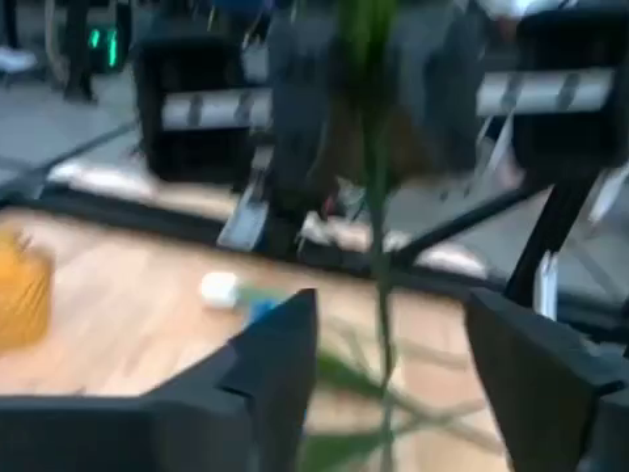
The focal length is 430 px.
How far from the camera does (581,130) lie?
0.154 m

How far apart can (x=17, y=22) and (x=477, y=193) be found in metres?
4.432

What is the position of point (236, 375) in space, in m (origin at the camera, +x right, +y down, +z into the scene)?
(-0.011, 0.021, 0.064)

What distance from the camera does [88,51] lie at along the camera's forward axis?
3783 mm

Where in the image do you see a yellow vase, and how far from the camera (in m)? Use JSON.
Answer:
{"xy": [1, 289], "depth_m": 0.374}

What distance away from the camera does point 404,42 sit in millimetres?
90

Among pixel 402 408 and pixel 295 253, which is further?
pixel 295 253

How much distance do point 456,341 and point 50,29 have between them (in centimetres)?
451.2

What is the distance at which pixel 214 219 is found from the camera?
2.128 feet

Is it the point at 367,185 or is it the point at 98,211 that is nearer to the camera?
the point at 367,185

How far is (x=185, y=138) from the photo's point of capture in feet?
0.588

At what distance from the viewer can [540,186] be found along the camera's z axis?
20.57 inches

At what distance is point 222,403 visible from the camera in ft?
0.185

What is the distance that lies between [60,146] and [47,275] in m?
2.910

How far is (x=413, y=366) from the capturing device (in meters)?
0.476

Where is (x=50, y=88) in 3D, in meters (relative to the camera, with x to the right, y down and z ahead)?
(-2.239, -1.257, 3.815)

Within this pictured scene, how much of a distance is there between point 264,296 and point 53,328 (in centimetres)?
21.6

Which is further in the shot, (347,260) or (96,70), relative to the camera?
(96,70)
